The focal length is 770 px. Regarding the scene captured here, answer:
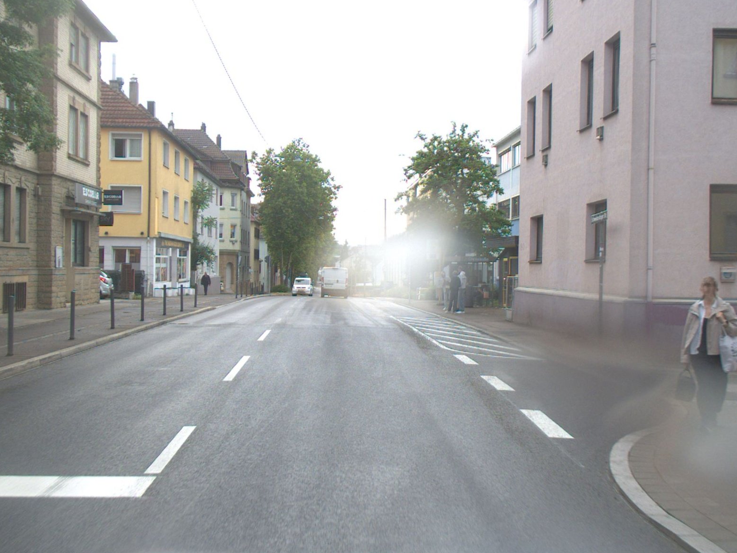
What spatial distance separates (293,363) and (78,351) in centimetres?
428

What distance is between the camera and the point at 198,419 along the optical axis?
25.5 ft

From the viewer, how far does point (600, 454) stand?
6972 millimetres

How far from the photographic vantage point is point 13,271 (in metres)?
24.0

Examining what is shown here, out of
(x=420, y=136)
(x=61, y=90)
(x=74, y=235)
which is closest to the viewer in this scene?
(x=61, y=90)

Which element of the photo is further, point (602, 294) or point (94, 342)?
point (602, 294)

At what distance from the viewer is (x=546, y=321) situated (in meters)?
22.1

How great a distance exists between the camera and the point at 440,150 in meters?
44.2

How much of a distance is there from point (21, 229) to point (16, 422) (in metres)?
19.6

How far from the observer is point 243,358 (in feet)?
42.3

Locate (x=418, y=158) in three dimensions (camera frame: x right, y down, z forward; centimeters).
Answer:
(301, -678, 4647)

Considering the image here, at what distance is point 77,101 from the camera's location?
1129 inches

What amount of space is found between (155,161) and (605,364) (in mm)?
32693

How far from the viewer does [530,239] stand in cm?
2429

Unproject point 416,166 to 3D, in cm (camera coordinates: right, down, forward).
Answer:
(275, -602, 4408)

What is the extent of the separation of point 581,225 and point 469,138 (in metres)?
26.2

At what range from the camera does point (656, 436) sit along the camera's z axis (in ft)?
25.7

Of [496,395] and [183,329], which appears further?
[183,329]

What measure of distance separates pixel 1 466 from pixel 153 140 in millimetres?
38569

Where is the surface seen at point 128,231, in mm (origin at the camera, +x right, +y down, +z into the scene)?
(-13352, -2392, 42327)

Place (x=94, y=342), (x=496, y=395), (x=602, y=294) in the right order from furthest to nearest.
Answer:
(x=602, y=294), (x=94, y=342), (x=496, y=395)

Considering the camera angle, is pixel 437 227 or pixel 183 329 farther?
pixel 437 227

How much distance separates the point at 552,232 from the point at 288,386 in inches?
542
